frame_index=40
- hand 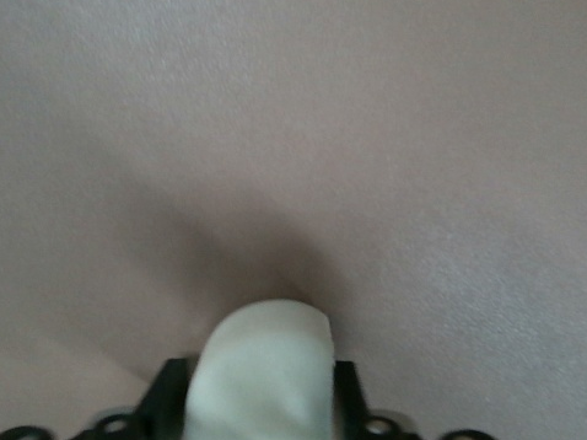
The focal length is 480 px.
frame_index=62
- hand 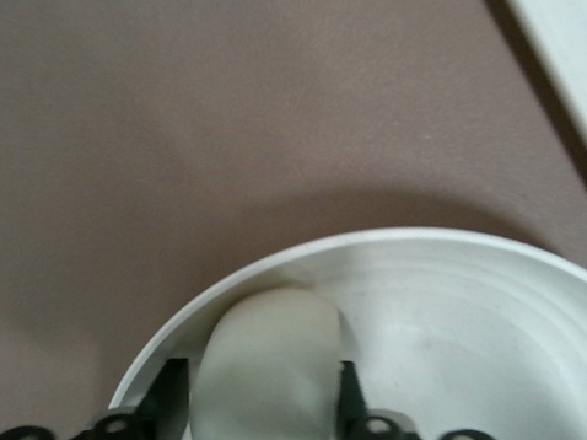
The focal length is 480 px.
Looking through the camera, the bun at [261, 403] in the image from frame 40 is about 5.1 inches away.
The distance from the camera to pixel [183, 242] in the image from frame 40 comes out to 6.1 inches.
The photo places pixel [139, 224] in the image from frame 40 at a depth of 6.1 inches.
